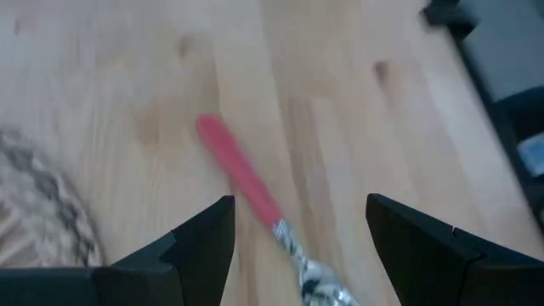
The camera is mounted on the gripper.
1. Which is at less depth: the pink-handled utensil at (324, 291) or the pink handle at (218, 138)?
The pink-handled utensil
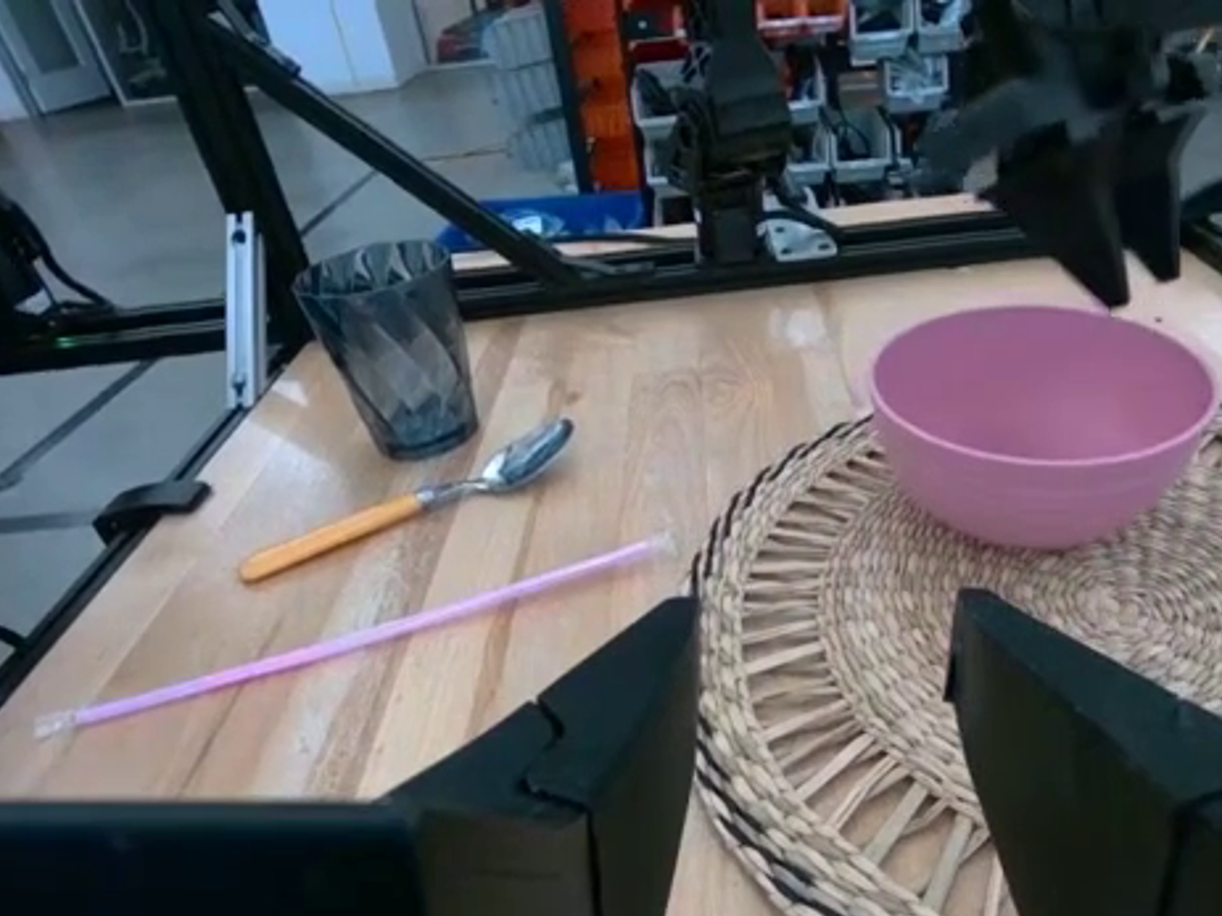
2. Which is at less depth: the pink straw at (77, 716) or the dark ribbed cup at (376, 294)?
The pink straw
